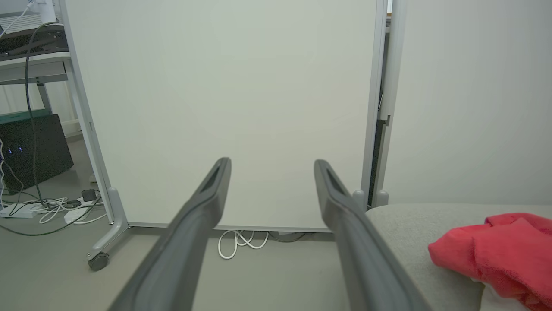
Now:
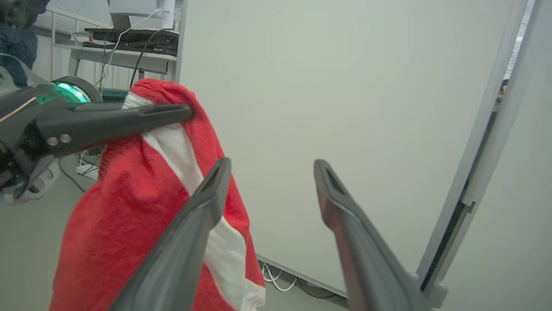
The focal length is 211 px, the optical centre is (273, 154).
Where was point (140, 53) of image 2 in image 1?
[26, 59]
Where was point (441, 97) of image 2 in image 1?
[341, 30]
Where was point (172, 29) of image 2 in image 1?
[56, 22]
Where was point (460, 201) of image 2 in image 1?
[378, 120]
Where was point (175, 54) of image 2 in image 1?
[67, 49]
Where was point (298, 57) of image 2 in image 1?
[202, 20]
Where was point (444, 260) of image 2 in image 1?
[379, 172]
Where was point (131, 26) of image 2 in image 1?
[4, 31]
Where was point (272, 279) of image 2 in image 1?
[246, 242]
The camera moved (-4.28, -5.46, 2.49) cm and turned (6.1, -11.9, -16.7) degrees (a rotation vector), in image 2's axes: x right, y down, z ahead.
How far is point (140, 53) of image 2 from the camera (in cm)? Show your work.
Same point in image 1: (26, 59)
Lens distortion: too large to triangulate
Depth ≈ 99.1 cm
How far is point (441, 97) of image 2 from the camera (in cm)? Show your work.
Same point in image 1: (341, 30)
Lens distortion: too large to triangulate
Depth ≈ 53.0 cm
